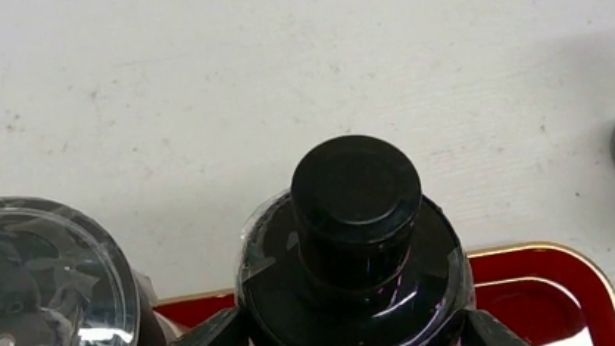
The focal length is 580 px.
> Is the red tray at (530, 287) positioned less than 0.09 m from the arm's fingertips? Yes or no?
No.
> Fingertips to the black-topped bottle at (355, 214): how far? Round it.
It's 2 in.
